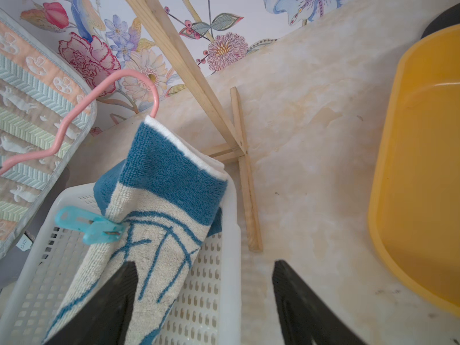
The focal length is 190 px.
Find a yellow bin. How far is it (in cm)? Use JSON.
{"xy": [427, 203], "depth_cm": 18.9}
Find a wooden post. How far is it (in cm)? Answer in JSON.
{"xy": [150, 12], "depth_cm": 14.0}
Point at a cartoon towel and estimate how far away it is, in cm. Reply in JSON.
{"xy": [161, 193], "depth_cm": 17.4}
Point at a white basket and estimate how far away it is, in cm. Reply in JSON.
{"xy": [25, 324], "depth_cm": 28.8}
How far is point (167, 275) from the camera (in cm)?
19.7
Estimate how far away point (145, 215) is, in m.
0.177
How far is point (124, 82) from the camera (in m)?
0.460
